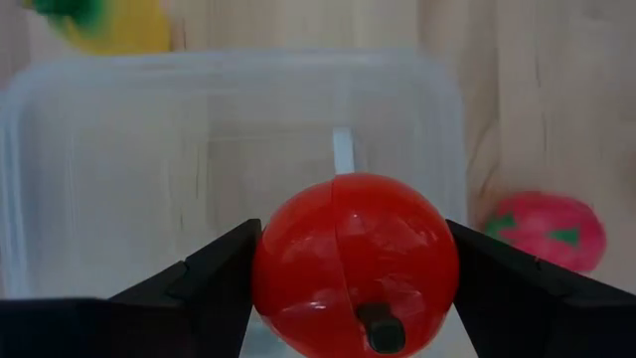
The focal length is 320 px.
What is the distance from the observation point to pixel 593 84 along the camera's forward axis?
22.5 cm

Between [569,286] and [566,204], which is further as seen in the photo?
[566,204]

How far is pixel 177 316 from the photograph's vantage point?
0.055 metres

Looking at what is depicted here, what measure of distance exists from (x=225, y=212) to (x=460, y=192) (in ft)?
0.535

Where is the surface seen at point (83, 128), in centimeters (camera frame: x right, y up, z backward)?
(-15.9, 3.6, -21.4)

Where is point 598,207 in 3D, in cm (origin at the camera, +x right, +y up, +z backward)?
(19.9, -1.8, -22.7)

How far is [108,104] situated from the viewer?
21.4cm

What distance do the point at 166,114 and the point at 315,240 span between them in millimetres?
180

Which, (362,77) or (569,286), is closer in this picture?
(569,286)

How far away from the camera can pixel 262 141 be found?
0.717 feet

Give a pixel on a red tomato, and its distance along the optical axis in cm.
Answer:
[353, 263], 7.8 cm

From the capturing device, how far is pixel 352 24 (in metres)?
0.219

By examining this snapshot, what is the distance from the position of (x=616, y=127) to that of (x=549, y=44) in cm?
7.7

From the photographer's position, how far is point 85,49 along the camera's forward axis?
0.532 feet

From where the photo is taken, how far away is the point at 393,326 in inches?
2.74

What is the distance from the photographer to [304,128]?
0.219m

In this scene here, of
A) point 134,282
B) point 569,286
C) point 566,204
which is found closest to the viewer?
point 569,286

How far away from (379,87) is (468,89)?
6.3cm
